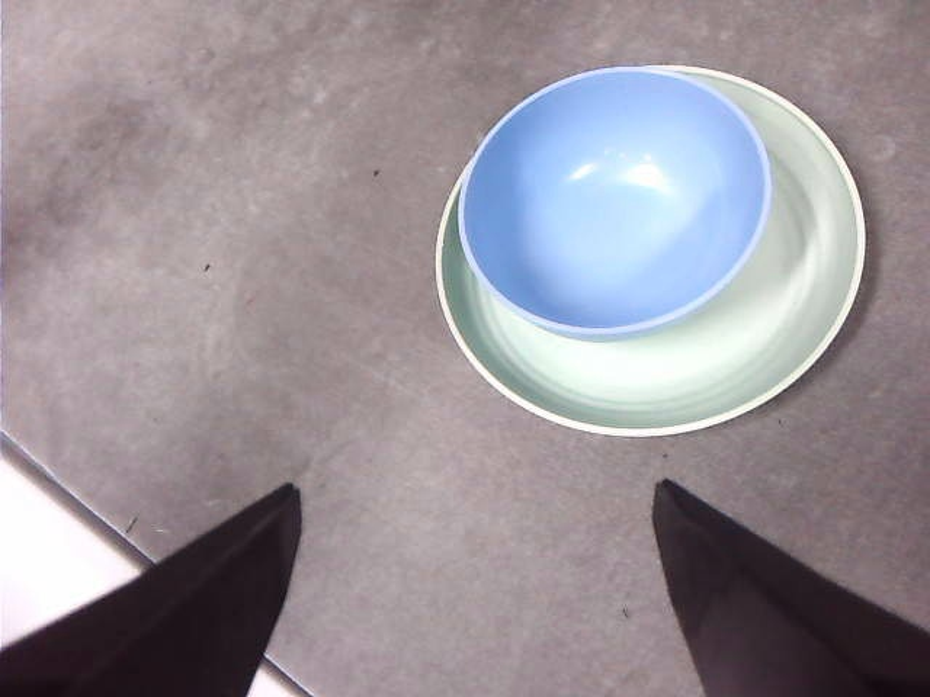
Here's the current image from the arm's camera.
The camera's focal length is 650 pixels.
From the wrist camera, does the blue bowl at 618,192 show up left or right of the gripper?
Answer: Right
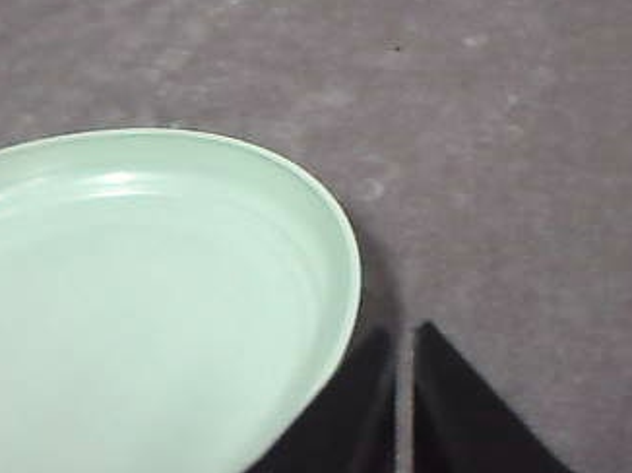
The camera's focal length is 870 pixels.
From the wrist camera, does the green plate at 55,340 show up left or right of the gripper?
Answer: Left
